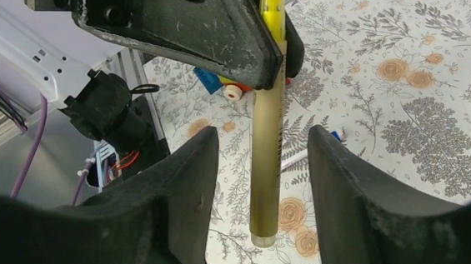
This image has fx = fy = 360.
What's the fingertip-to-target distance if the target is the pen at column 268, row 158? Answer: around 2.3 centimeters
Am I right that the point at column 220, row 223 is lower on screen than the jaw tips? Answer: yes
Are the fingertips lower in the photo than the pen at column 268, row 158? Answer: no
